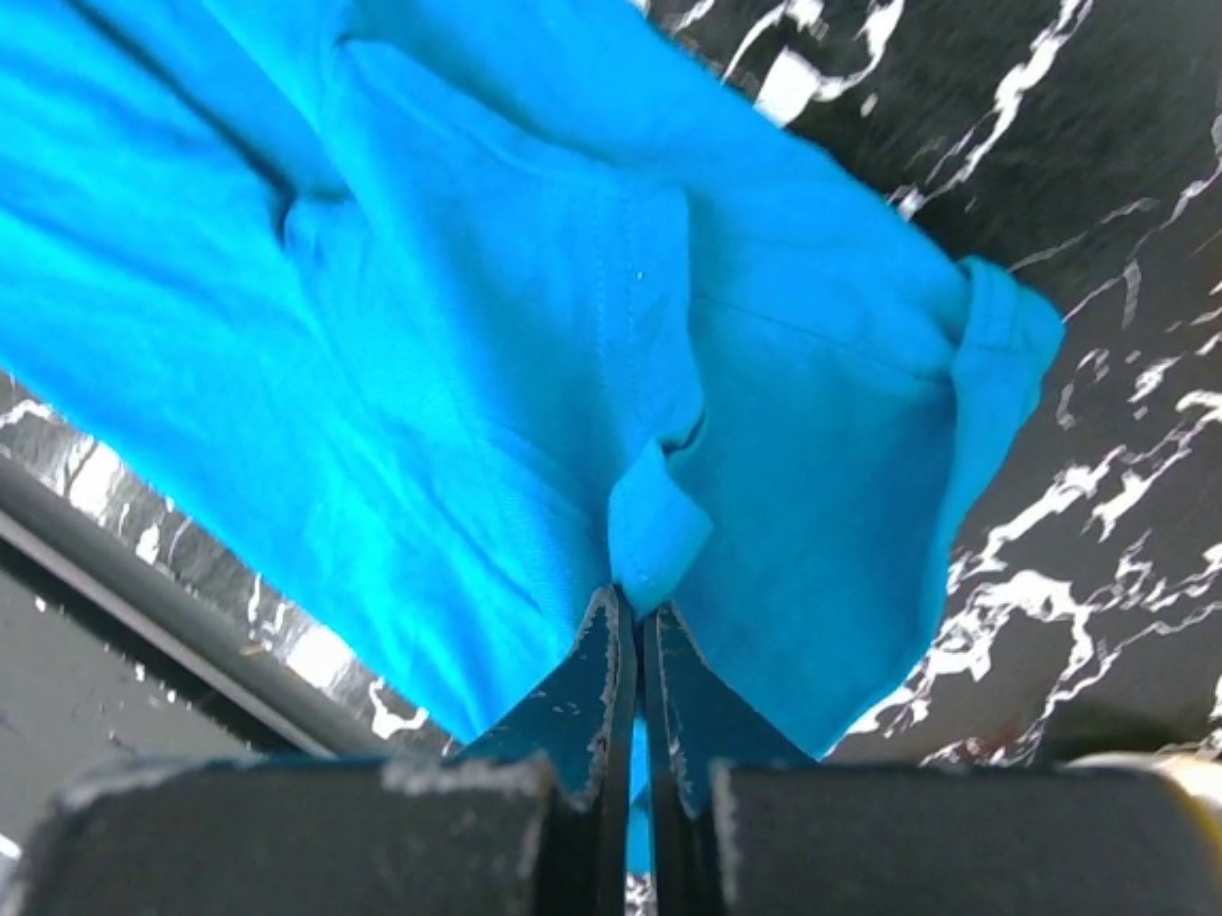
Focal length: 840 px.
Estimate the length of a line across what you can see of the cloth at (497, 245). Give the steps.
Physical size ~ 20.8 cm
Edge pixels: (263, 572), (651, 32)
Size in pixels = sqrt((651 - 263)**2 + (572 - 32)**2) = 665 px
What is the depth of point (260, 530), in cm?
27.7
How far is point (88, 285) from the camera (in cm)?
25.2
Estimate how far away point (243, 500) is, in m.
0.273
